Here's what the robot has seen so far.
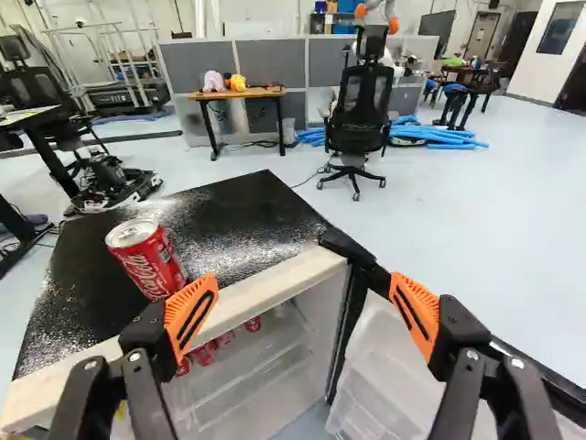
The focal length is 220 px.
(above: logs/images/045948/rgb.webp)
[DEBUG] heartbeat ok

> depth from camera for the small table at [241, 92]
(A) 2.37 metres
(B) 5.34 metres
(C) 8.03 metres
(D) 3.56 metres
A
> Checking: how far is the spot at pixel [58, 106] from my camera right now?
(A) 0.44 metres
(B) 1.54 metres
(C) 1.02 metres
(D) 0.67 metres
B
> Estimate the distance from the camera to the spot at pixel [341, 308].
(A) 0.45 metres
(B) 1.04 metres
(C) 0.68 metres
A
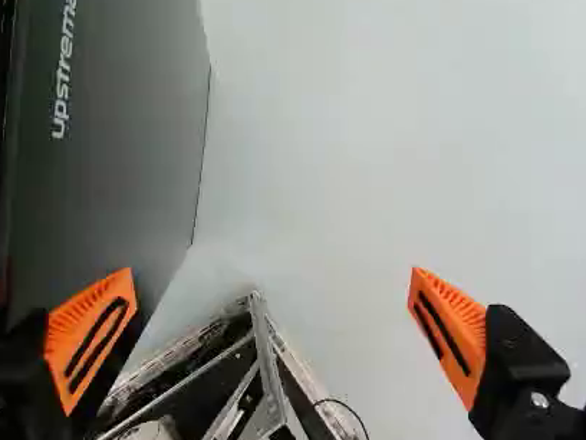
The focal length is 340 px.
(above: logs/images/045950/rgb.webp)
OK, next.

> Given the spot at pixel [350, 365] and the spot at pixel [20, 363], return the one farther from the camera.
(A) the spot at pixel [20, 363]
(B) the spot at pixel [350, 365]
B
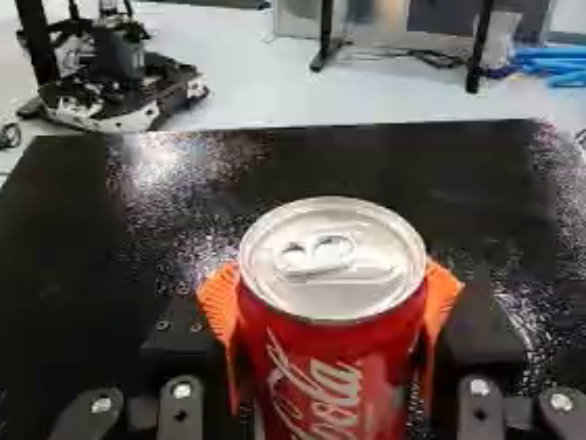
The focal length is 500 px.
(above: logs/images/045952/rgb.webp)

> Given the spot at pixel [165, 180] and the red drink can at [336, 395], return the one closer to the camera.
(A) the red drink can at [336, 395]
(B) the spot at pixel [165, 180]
A
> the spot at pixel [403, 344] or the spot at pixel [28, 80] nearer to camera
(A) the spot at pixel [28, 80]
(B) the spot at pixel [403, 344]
B
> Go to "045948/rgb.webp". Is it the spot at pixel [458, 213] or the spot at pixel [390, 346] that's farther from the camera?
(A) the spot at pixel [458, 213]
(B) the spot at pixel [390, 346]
A
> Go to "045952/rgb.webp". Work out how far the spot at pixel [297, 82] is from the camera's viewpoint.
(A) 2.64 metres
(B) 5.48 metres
A
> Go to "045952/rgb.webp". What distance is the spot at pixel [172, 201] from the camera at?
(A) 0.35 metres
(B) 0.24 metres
A
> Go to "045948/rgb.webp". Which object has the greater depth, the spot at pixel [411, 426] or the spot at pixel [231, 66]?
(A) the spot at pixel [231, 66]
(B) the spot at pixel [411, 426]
A
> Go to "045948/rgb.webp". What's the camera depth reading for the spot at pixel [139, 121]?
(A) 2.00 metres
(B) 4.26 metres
B
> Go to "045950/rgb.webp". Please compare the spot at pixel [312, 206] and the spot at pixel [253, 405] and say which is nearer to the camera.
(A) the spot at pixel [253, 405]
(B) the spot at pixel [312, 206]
A
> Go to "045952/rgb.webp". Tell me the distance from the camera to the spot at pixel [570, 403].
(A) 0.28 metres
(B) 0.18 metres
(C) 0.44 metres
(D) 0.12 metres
D
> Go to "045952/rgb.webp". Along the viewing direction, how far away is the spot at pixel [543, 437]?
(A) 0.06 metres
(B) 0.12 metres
B
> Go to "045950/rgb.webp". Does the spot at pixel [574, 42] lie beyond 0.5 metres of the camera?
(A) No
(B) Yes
B
